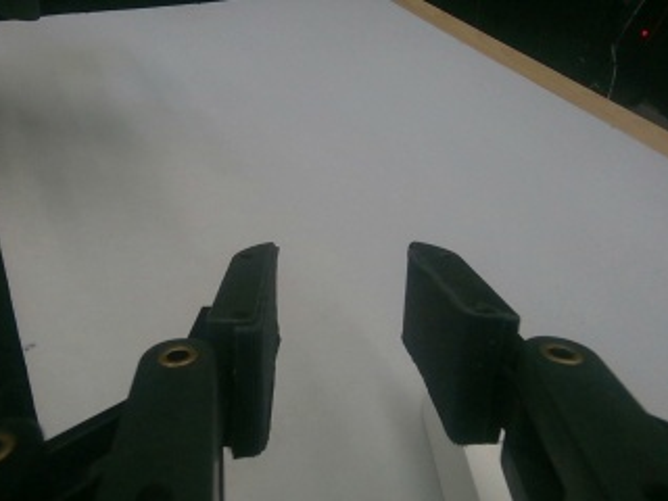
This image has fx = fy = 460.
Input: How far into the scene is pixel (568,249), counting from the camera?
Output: 32.0 cm
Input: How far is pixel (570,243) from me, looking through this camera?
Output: 32.5 cm
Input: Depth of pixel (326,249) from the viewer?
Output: 28.3 cm
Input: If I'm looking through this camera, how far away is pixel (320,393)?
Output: 21.6 cm
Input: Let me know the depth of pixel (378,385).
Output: 22.4 cm
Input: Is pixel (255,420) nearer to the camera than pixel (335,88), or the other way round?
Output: pixel (255,420)
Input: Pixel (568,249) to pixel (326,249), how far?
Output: 16.6 cm
